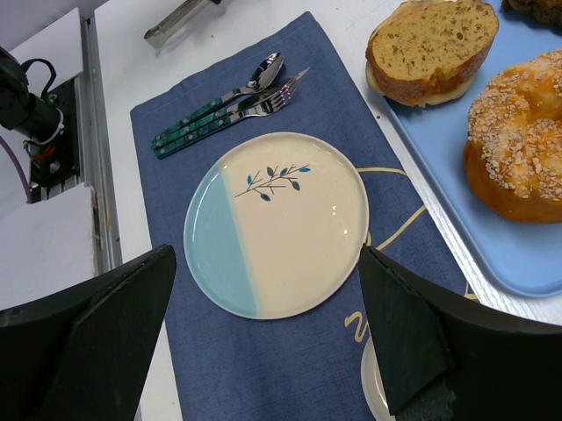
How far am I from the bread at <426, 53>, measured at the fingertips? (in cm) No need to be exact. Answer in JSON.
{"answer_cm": 28}

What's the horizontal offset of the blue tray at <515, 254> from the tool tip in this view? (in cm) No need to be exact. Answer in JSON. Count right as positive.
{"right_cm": 20}

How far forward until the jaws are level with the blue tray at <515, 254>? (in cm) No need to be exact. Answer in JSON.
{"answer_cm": 8}

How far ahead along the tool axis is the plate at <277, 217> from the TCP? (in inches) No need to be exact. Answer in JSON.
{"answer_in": 6}

